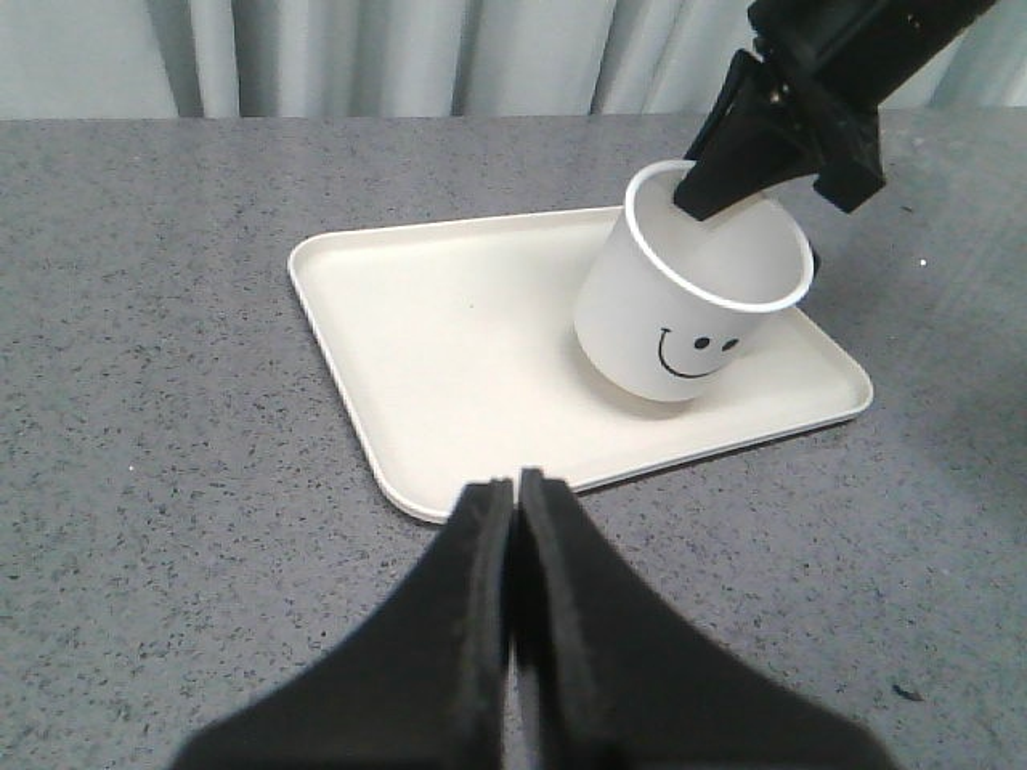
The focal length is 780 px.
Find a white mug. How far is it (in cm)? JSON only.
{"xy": [679, 289], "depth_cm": 34.3}
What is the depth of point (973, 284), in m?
0.61
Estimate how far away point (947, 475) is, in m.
0.44
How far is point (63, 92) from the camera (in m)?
0.53
